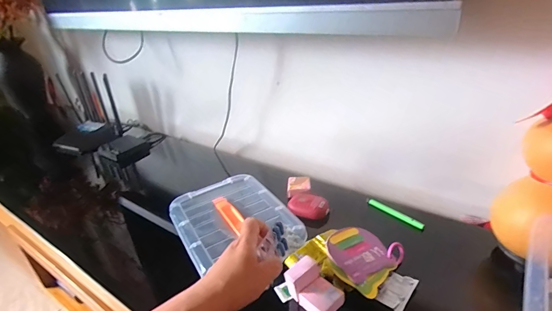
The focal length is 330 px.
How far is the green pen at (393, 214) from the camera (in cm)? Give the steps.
Opposite edges: (367, 199), (424, 228)
True size across the line of sight ≈ 12.4 cm
Apparent size = sqrt((424 - 367)^2 + (228 - 199)^2) = 64 px
Depth = focal length * true size / apparent size = 330 * 12.4 / 64 = 63.9 cm
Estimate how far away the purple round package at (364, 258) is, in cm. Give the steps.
Opposite edges: (327, 236), (387, 277)
True size across the line of sight ≈ 11.5 cm
Apparent size = sqrt((387 - 327)^2 + (277 - 236)^2) = 73 px
Depth = focal length * true size / apparent size = 330 * 11.5 / 73 = 52.0 cm
